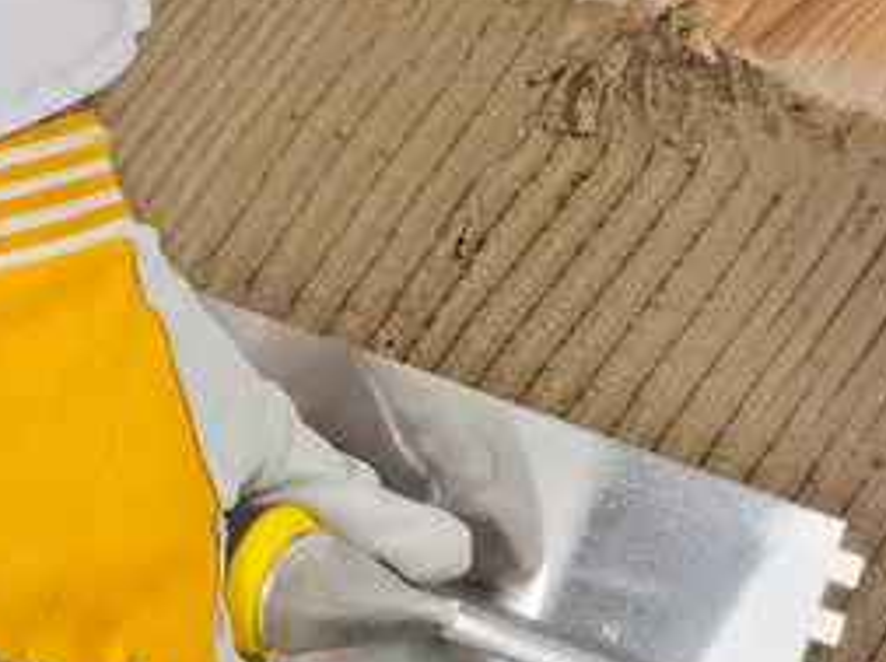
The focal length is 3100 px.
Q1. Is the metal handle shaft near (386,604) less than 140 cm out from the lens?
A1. yes

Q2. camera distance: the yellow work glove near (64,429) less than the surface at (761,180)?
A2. yes

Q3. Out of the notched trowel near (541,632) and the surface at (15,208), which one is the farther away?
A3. the notched trowel near (541,632)

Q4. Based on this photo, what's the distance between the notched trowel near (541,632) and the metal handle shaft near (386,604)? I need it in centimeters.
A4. 4.7 cm

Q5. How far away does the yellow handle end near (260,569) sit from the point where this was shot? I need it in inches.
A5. 33.5 in

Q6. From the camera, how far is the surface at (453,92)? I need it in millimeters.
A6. 1073 mm

